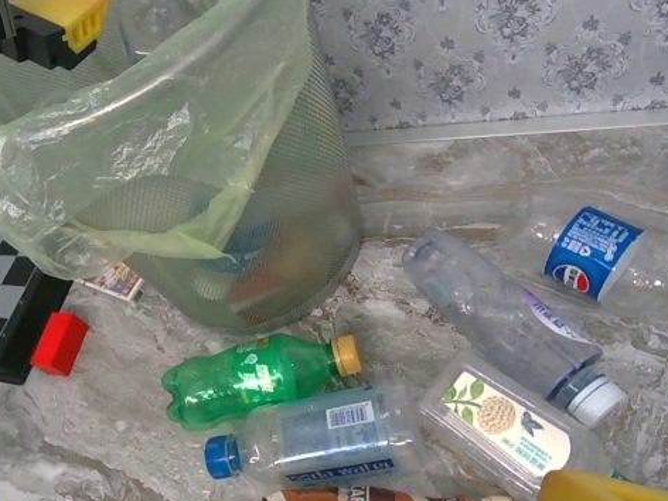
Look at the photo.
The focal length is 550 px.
Scanning sideways across the image, starting from which edge, left or right, would the red block at pixel (x=64, y=334) turn up later?
right
Which way would a fan aimed from the red block at pixel (x=64, y=334) at the blue-capped bottle at pixel (x=636, y=271) push the air, left or right as seen by the camera?
right
If every pixel's y were replaced by height minus y, which side would the blue-capped bottle at pixel (x=636, y=271) land on, right or left?
right
If the two objects were slid sideways until they lined up along the camera's line of sight, which would be blocked from view, the blue-capped bottle at pixel (x=636, y=271) or the red block at pixel (x=64, y=334)?
the red block
With focus locked on the red block at pixel (x=64, y=334), does the blue-capped bottle at pixel (x=636, y=271) sit in front of the focus or behind the focus?
in front of the focus
